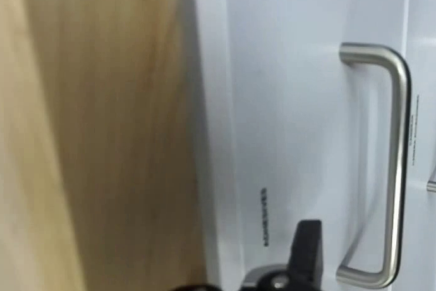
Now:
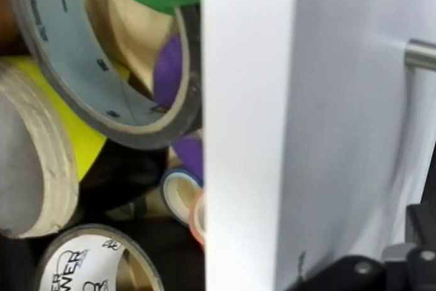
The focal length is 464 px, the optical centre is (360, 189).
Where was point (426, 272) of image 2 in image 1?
on the gripper
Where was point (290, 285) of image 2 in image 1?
moved
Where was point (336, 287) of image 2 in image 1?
on the gripper
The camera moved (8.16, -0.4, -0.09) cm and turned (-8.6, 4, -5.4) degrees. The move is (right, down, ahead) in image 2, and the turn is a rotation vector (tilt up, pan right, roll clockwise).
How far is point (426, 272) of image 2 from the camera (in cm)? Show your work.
In image 1: it moves with the camera, so can't triangulate
Depth by eye ≈ 11.8 cm
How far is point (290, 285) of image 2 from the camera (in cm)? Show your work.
In image 1: it moved, so can't triangulate
Depth by eye ≈ 10.9 cm
